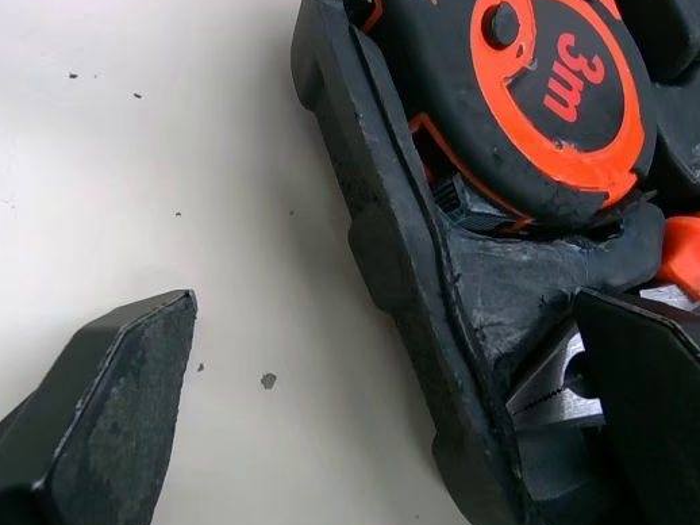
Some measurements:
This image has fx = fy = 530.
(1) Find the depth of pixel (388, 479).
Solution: 4.0 in
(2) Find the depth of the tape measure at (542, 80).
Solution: 4.0 in
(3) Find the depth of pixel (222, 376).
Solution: 3.9 in
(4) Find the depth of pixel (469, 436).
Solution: 3.3 in
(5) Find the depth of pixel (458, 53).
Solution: 3.7 in
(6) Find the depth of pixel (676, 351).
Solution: 2.7 in
